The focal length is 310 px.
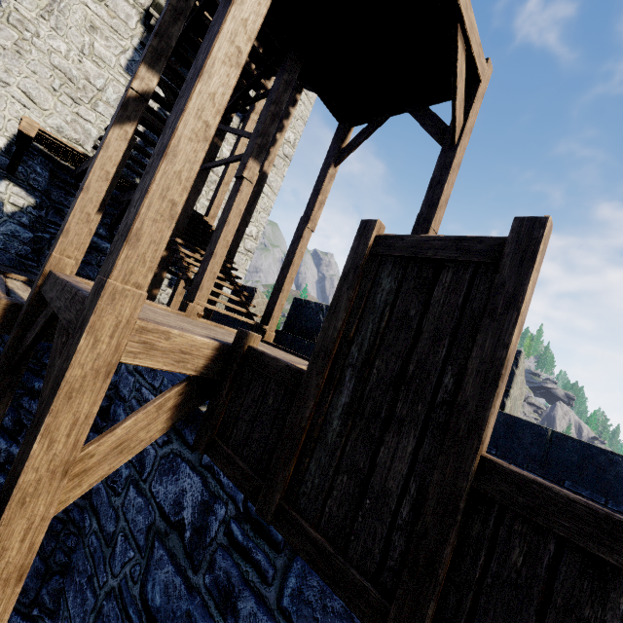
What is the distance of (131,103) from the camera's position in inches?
174

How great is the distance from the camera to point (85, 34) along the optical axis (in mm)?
9195

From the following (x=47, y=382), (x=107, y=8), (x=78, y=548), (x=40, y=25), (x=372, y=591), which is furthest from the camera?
(x=107, y=8)

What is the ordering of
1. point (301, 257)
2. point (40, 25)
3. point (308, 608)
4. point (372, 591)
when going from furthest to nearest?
point (40, 25), point (301, 257), point (308, 608), point (372, 591)

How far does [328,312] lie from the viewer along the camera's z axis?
2.27 m

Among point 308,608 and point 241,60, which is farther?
point 241,60

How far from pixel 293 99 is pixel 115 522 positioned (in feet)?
33.6

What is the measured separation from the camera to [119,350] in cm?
219

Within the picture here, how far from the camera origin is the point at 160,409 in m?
2.55

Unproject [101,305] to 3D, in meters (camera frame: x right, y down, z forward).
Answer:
(-1.39, -0.04, 2.06)

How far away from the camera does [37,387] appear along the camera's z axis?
15.5 feet

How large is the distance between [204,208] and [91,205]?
8.87m

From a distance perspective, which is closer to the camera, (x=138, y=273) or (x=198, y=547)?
(x=138, y=273)

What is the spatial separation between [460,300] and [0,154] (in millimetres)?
11650

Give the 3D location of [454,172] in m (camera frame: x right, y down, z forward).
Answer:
(2.42, -2.36, 5.29)

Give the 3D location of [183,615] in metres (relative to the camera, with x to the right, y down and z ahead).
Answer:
(-0.97, 2.32, 2.37)

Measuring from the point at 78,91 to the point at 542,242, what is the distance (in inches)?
507

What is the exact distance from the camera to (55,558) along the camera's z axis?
3.76 meters

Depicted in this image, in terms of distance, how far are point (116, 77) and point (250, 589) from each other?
44.1 feet

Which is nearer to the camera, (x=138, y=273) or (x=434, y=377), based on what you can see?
(x=434, y=377)

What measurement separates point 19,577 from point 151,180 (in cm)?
276

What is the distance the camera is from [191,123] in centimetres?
225

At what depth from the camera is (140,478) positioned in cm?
334
